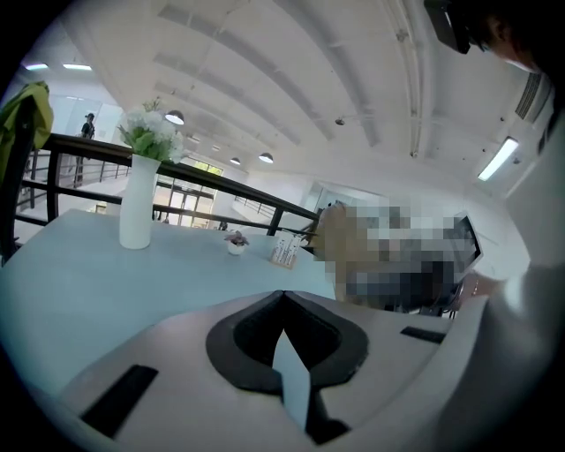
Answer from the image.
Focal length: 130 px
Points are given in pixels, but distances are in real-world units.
Input: I'm wondering how far point column 237, row 124 is from point column 365, row 130.
Output: About 4.07 meters.
Input: What distance separates point column 237, row 114 from the camera?
Output: It's roughly 3.48 meters from the lens.
Input: Looking at this photo, what's the depth of point column 365, row 130?
Output: It's 2.53 meters away.
Input: camera to point column 275, row 152 distance pls
Output: It's 5.36 meters away.
Input: Would you say point column 261, row 126 or point column 229, row 109 is farther from the camera?
Output: Looks like point column 261, row 126.
Input: what is distance of point column 237, row 124 to the camera
Output: It's 3.90 meters away.
